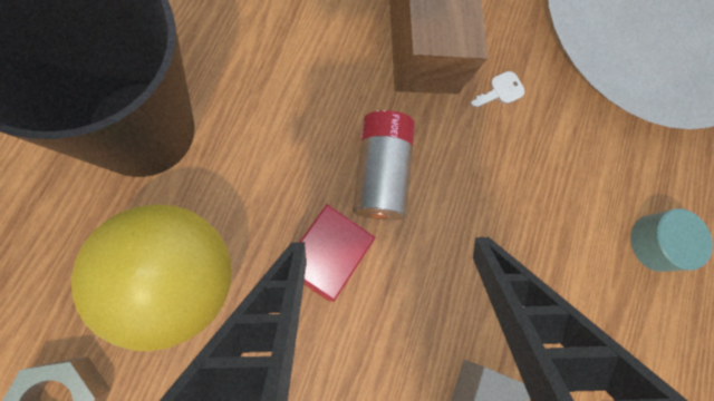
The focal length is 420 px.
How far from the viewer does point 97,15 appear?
0.210 metres

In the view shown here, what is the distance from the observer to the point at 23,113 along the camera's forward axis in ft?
0.641

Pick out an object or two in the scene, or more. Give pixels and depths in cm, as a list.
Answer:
- block (333,252): 21.9 cm
- cylinder (672,241): 27.3 cm
- cup (95,80): 24.4 cm
- key (501,90): 30.3 cm
- ball (151,277): 17.8 cm
- battery (384,166): 24.5 cm

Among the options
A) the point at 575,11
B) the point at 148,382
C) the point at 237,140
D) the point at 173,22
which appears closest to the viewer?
the point at 173,22

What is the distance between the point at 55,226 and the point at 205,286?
0.117m

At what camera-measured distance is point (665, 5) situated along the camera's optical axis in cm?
34.3

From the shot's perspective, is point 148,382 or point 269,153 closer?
point 148,382

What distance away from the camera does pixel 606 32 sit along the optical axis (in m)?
0.328

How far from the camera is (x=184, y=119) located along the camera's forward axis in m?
0.225

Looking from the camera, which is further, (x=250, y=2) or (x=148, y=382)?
(x=250, y=2)

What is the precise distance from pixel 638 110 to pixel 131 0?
327 millimetres

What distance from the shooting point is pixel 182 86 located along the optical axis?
0.201 meters

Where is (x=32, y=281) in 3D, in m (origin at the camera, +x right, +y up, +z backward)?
(-0.179, -0.045, -0.234)

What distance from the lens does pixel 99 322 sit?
18.0cm

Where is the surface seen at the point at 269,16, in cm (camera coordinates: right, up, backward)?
(-6.0, 12.7, -29.2)

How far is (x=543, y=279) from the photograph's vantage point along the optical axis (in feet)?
0.919

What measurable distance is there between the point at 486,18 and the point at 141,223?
27.6 centimetres

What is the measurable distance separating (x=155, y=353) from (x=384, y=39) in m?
0.248
